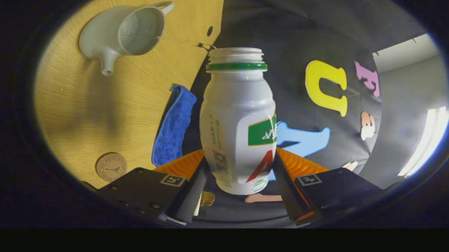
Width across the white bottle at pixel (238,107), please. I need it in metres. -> Around 0.052 metres
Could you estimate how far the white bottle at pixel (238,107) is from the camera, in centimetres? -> Around 8.2 centimetres
